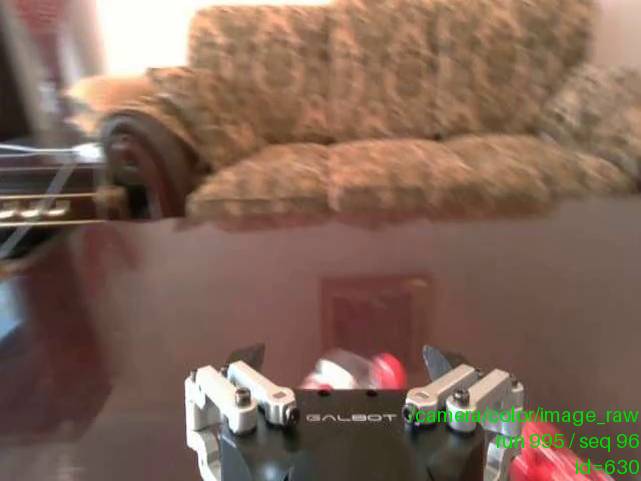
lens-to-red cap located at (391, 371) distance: 36.2 centimetres
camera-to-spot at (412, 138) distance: 161.7 centimetres
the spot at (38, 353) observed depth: 45.7 centimetres
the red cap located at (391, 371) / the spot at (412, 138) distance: 139.6 centimetres
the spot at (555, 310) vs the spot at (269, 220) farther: the spot at (269, 220)
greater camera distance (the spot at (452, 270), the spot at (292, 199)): the spot at (292, 199)
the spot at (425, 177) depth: 115.7 centimetres
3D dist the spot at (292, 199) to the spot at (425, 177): 47.3 centimetres
